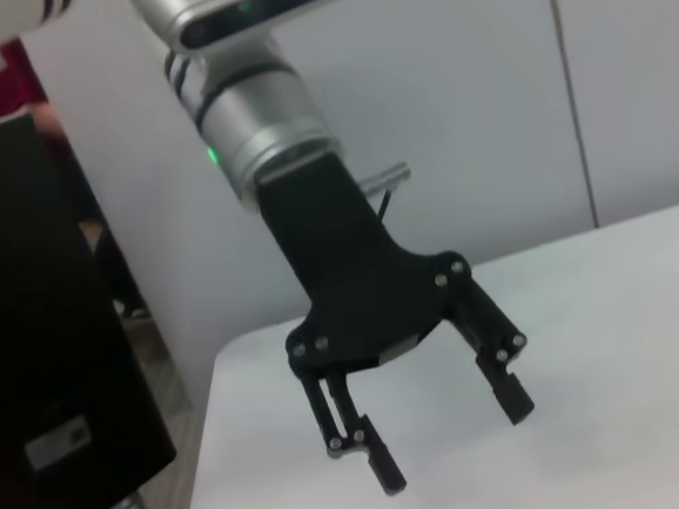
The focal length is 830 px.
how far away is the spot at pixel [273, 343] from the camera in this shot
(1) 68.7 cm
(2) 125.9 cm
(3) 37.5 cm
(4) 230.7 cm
1
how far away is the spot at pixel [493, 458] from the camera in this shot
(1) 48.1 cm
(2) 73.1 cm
1
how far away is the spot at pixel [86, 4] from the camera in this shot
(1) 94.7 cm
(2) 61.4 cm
2
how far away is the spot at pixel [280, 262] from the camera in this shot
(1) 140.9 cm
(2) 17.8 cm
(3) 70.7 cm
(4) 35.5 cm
3
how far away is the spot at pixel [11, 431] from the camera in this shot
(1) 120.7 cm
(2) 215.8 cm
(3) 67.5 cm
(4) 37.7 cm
3
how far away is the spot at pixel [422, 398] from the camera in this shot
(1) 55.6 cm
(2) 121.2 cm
1
